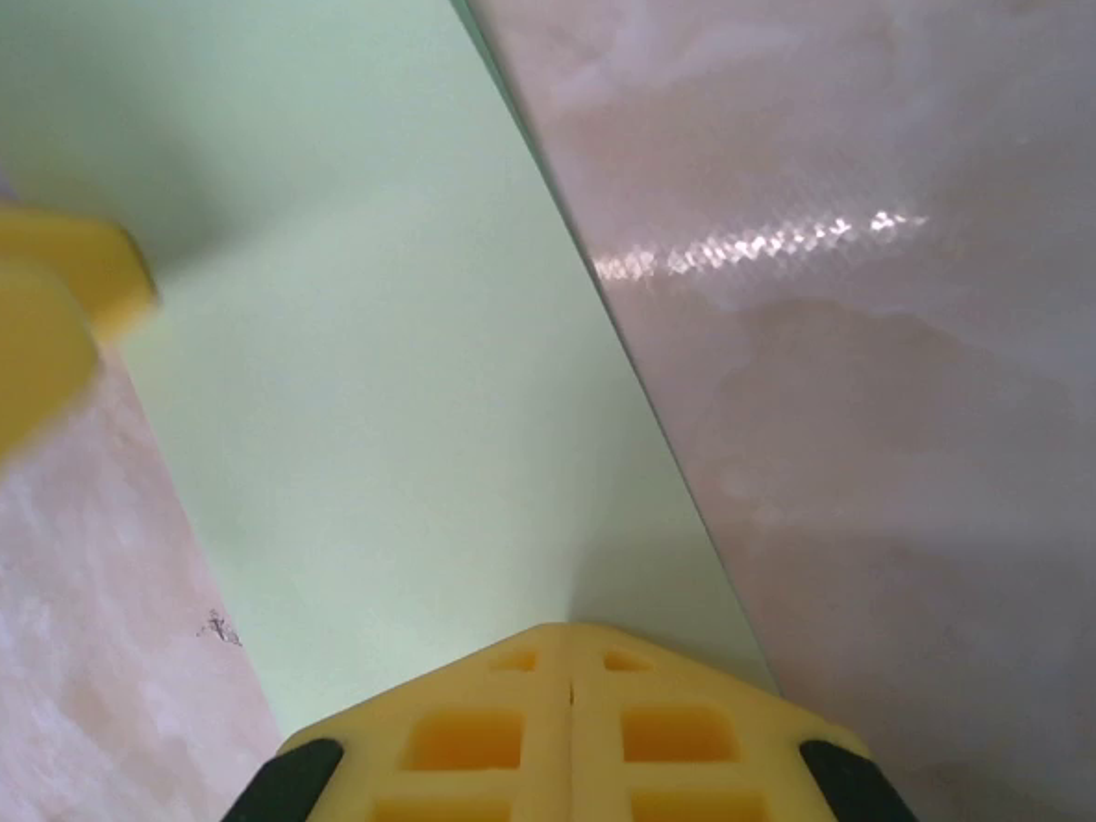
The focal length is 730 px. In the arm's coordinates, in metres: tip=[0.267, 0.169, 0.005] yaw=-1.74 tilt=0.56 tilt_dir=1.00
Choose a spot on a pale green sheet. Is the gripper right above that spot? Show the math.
Pale green sheet: pixel (413, 447)
Where the gripper would land: (578, 659)
Gap right in the image ~ -0.026 m
Gap up in the image ~ 0.025 m
Image right, in the arm's axes = (cos(yaw), sin(yaw)) = (cos(-1.74), sin(-1.74)) = (-0.168, -0.986)
Image up, in the arm's axes = (-sin(yaw), cos(yaw)) = (0.986, -0.168)
Move = gap right * image right + gap up * image up = -0.026 * (-0.168, -0.986) + 0.025 * (0.986, -0.168) = (0.029, 0.021) m
Goal = tip + move = (0.267, 0.169) + (0.029, 0.021) = (0.296, 0.190) m
Distance to move = sqrt(0.029**2 + 0.021**2) = 0.036 m
Lined up (within 0.02 m)? 0.036 >= 0.02, so no
